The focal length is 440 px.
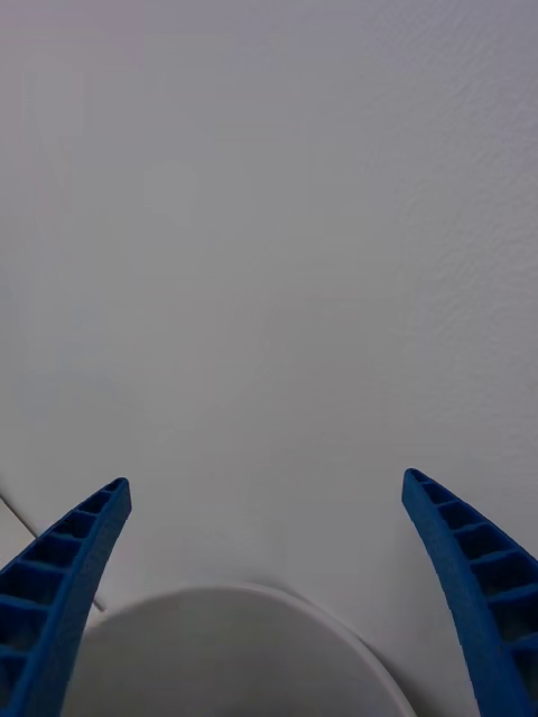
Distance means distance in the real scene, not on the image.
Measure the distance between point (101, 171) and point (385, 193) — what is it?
20.5cm

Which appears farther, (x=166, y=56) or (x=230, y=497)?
(x=230, y=497)

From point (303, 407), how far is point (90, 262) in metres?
0.204

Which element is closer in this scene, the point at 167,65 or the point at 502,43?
the point at 502,43

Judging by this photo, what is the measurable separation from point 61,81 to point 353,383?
28.6cm

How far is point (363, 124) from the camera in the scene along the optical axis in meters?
0.169

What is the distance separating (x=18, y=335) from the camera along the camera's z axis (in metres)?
0.451

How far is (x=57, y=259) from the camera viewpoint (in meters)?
0.357

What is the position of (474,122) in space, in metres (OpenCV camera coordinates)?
(0.070, -0.079, 0.144)

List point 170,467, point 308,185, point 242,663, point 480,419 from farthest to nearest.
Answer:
point 170,467, point 242,663, point 308,185, point 480,419

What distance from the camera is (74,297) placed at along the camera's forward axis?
1.160 ft

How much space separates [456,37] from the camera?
5.60 inches

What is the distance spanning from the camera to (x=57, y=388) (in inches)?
16.48

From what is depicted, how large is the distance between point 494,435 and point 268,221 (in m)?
0.135

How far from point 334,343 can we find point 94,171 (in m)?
0.210

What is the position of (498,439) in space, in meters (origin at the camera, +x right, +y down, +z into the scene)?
(0.088, 0.030, 0.166)

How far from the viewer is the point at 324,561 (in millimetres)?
248

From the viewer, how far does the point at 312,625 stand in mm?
249

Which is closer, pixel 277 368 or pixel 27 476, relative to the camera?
pixel 277 368

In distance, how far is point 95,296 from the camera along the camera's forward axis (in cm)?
33.2

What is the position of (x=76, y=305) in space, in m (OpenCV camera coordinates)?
(-0.151, -0.046, 0.354)

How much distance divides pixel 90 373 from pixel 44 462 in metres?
0.189

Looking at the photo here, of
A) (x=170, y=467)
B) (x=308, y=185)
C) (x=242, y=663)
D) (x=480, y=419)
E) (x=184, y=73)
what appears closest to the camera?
(x=480, y=419)
